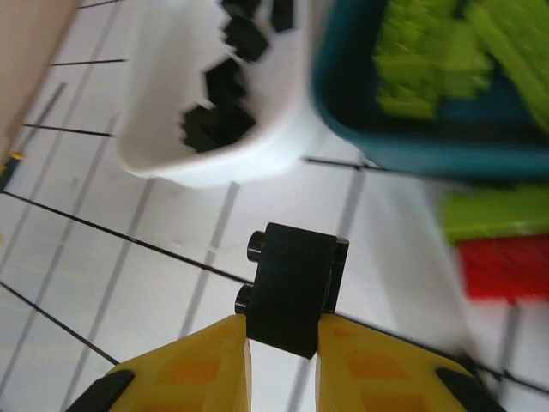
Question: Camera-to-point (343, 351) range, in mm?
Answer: 69

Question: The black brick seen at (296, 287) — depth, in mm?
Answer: 91

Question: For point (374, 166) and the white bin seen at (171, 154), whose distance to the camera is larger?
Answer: white bin seen at (171, 154)

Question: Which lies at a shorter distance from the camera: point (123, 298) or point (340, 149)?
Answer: point (340, 149)

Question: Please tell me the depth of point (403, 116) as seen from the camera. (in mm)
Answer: 220

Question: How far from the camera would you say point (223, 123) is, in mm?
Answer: 262

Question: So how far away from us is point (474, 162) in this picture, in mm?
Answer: 154

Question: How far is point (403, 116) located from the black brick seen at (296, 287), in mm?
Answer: 172

